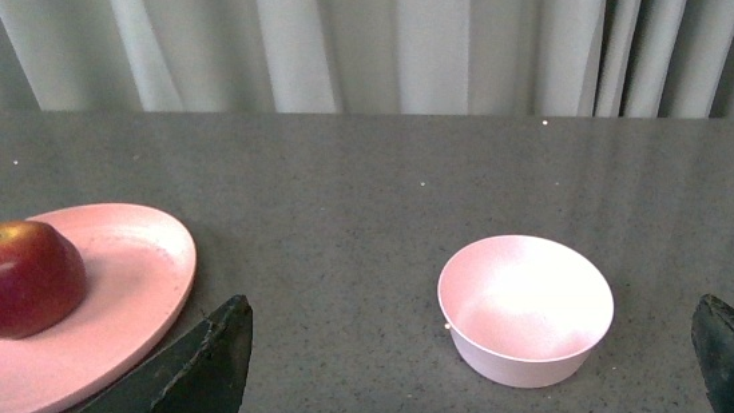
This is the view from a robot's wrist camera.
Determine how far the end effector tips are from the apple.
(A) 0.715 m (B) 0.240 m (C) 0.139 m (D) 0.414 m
D
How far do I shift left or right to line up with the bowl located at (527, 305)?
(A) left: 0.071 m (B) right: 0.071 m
B
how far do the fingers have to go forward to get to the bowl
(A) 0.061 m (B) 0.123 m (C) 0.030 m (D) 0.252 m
D
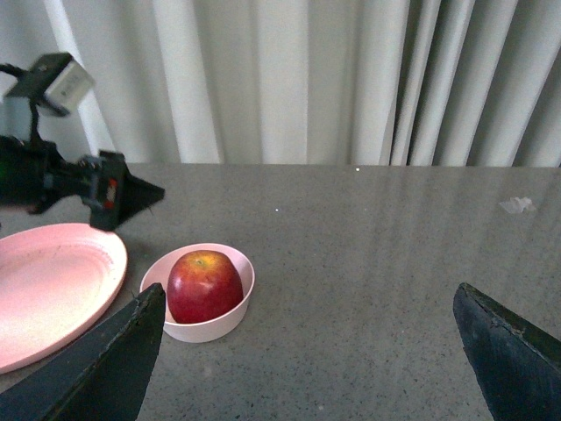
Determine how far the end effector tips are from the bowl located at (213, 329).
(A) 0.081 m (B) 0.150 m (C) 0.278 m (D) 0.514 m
C
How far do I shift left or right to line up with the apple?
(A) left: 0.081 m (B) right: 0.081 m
A
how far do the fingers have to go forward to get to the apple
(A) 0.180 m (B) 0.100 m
A
